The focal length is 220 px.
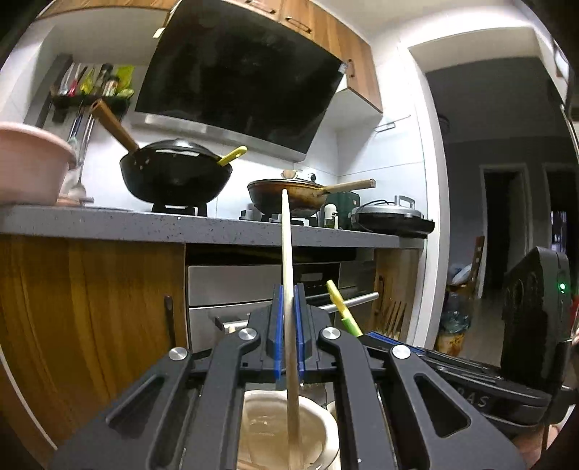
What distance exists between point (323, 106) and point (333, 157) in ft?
1.441

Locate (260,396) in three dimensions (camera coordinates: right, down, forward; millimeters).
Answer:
(-19, 114, 129)

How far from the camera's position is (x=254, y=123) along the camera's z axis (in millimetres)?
936

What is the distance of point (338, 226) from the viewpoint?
3.649 feet

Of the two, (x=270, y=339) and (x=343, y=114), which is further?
(x=343, y=114)

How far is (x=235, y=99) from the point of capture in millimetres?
820

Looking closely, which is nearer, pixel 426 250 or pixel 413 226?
pixel 413 226

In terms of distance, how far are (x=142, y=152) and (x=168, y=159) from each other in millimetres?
72

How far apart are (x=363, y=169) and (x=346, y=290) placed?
2.998 ft

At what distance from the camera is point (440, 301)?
3.184ft

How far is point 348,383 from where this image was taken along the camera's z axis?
5.5 centimetres

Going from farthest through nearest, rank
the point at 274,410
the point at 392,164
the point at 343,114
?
the point at 343,114 → the point at 392,164 → the point at 274,410

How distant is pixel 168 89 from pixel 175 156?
0.492 m

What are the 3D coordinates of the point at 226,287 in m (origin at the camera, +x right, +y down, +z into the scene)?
(-0.114, 0.095, 0.402)

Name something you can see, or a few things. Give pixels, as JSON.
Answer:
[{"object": "cream utensil holder", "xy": [282, 430]}, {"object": "wooden chopstick", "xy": [287, 239]}]

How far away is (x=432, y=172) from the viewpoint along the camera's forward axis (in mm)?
899

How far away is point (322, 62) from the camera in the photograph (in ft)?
2.775

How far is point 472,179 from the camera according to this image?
244.7 centimetres
